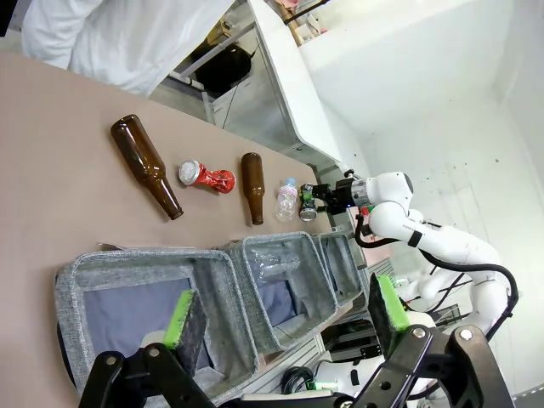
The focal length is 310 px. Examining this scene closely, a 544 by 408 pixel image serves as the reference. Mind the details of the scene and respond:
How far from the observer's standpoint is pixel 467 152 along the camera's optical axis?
2.955 metres

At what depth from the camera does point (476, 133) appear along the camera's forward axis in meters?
2.896

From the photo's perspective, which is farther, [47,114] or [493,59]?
[493,59]

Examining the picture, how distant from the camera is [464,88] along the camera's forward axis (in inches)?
105.27

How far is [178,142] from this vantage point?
24.52 inches

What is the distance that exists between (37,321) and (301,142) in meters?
1.255

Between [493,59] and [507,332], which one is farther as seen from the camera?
[507,332]

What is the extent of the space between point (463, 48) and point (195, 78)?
2286 millimetres

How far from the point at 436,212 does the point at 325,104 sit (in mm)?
1792

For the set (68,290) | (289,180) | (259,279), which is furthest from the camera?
(289,180)

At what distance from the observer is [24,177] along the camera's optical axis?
1.043 ft

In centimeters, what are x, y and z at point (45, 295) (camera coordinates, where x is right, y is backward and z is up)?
(-28.2, -30.0, -10.8)

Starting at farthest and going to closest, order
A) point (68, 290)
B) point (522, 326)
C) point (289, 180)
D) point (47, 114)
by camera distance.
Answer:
point (522, 326) → point (289, 180) → point (47, 114) → point (68, 290)

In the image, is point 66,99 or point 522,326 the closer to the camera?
point 66,99

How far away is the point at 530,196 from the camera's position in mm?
2528

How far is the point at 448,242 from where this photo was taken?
2.439 feet

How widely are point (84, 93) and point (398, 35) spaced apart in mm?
2030

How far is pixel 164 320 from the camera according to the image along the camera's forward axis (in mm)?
443

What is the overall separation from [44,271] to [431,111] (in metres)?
3.683

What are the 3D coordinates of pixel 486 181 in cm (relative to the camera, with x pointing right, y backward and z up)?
(237.7, -283.3, 30.1)

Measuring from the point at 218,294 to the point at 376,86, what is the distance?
2402 millimetres

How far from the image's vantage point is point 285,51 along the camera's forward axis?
169.0 centimetres

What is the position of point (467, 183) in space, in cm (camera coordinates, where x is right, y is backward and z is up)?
(217.4, -295.8, 28.4)
